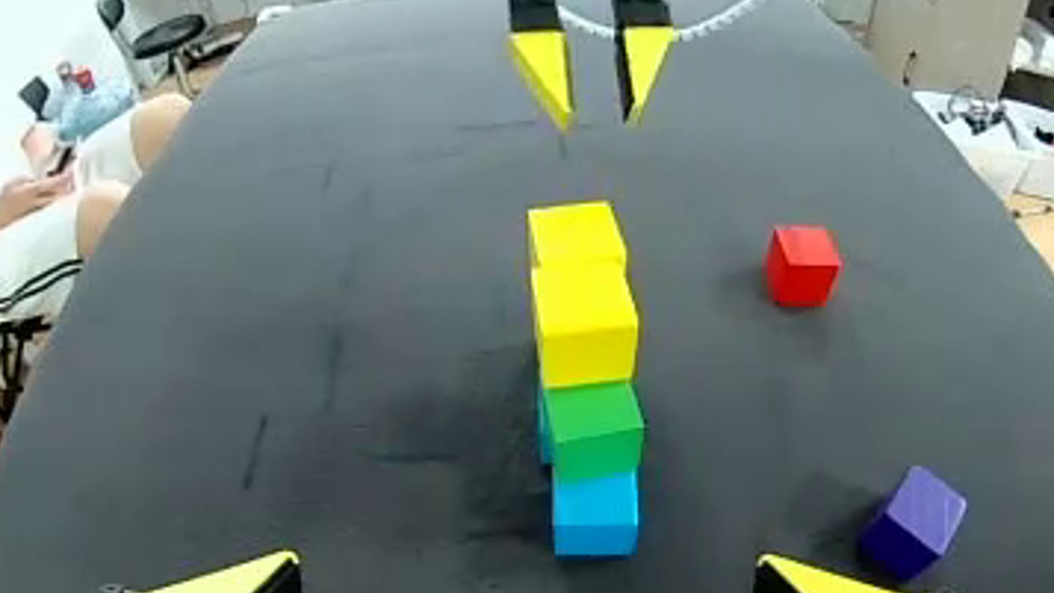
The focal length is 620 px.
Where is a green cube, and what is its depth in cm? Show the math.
Location: (597, 426)
Edges: (551, 437), (642, 425)
Apparent size = √((642 − 551)² + (437 − 425)²) = 92 px
Actual size ≈ 3.0 cm
Distance from the camera = focal length × actual size / apparent size = 620 × 3.0 / 92 = 20.2 cm
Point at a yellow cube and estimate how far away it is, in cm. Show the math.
Location: (586, 311)
Edges: (581, 264), (590, 381)
Apparent size = √((590 − 581)² + (381 − 264)²) = 117 px
Actual size ≈ 3.9 cm
Distance from the camera = focal length × actual size / apparent size = 620 × 3.9 / 117 = 20.7 cm
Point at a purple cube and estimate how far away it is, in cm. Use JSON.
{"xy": [919, 517], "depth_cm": 19.6}
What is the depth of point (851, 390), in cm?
27.3
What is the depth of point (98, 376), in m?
0.300
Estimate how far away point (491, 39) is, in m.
0.545
